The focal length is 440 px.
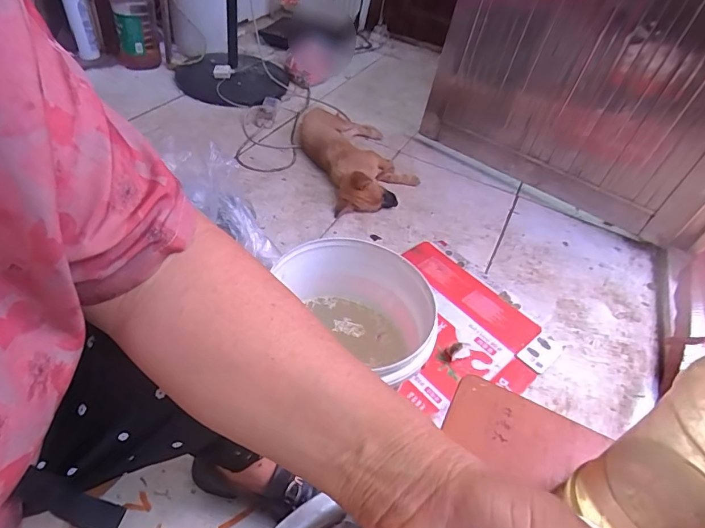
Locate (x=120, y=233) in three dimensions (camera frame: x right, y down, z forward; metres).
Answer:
(-0.118, -0.016, 0.212)

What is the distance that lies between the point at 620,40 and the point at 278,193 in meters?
0.961

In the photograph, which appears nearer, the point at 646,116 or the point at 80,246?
the point at 80,246

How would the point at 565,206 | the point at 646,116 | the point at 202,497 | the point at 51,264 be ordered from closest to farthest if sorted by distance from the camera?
the point at 51,264 < the point at 202,497 < the point at 646,116 < the point at 565,206

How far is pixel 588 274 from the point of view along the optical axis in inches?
47.91

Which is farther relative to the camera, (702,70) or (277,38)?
(277,38)

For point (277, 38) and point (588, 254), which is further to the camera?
point (277, 38)

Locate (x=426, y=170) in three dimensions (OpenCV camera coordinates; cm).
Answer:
(25.1, -32.6, 153.8)

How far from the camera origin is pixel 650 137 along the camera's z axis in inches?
51.19

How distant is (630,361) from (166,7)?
201.3 centimetres

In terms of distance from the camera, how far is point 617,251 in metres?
1.311

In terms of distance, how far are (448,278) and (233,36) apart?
1.338 meters

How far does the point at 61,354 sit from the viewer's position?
0.739 ft

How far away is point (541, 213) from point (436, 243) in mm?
425

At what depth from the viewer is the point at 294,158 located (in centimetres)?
141.7

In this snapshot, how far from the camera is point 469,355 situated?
929 millimetres

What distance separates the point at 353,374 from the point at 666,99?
137.5cm

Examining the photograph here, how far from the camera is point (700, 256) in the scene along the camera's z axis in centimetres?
128.3

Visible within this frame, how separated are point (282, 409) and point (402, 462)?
0.207 feet

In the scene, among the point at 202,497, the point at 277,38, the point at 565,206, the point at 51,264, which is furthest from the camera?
the point at 277,38

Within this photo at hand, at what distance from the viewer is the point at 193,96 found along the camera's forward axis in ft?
5.338

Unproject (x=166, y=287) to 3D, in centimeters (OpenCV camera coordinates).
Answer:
(-10.8, 1.4, 24.4)

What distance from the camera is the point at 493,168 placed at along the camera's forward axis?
1.489 m
